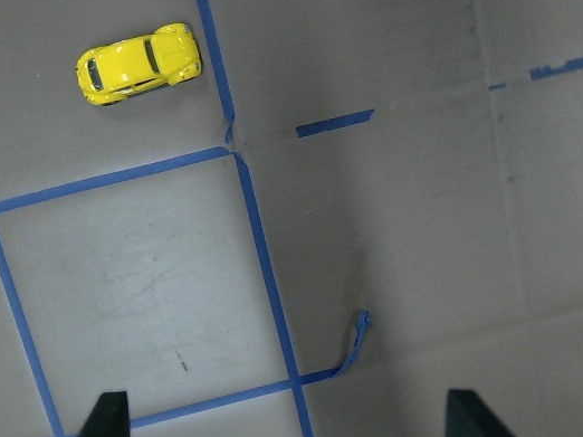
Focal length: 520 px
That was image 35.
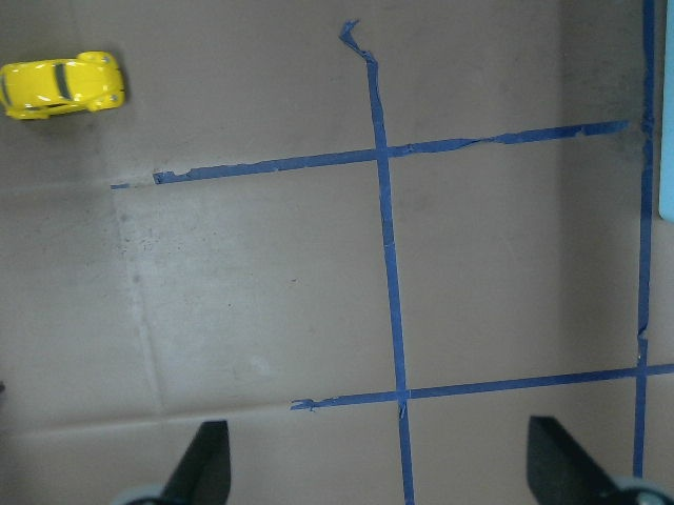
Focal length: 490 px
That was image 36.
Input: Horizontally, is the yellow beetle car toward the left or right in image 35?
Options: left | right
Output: left
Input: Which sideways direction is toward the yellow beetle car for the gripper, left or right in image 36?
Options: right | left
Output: left
